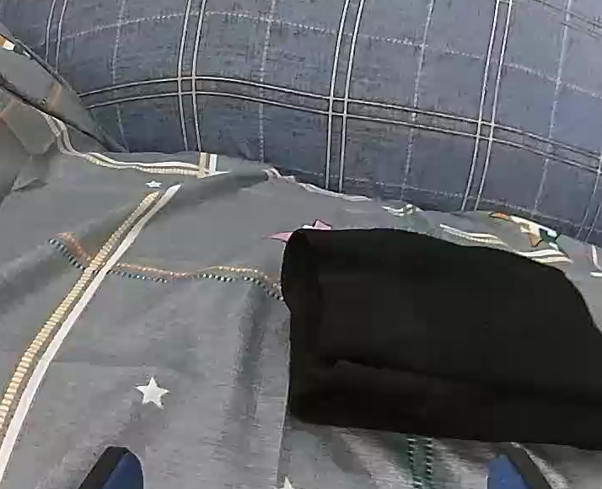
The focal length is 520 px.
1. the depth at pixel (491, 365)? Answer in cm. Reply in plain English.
The camera is 23.9cm from pixel (491, 365).
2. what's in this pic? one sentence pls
A folded black cloth item on a grey star-patterned fabric, with a blue-grey checked cushion-like surface behind it.
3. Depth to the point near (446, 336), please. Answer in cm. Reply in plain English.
Around 25.1cm.
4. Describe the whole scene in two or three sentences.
A folded black cloth item lies on a grey patterned fabric with white stars and striped lines. Behind it is a blue-grey checked padded surface, like a pillow or cushion. Two dark gripper tips with blue parts show at the bottom edge.
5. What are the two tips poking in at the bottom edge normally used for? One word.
Gripping
